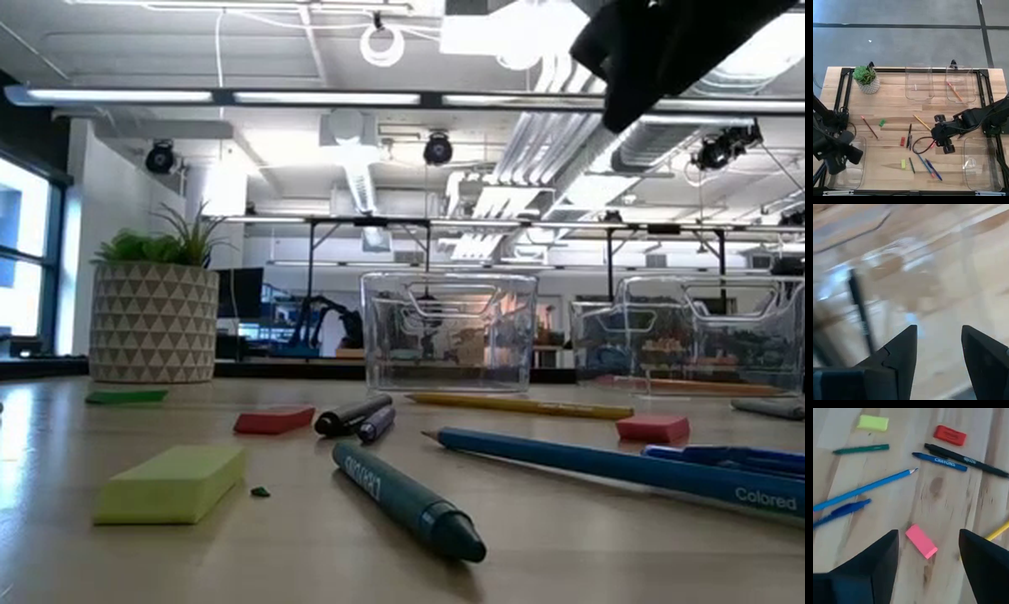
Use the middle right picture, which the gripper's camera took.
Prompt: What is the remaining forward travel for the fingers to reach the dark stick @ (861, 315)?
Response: 11.3 cm.

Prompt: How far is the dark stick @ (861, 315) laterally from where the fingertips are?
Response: 9.4 cm to the left.

